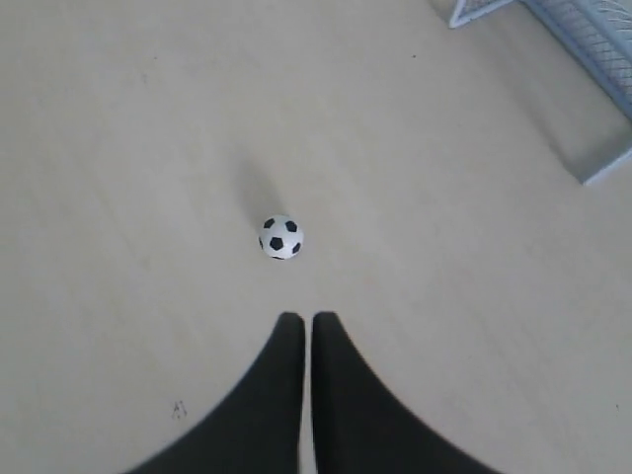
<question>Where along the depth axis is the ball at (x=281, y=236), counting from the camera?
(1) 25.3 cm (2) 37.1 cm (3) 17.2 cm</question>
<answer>2</answer>
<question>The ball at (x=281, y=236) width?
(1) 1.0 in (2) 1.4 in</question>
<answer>2</answer>
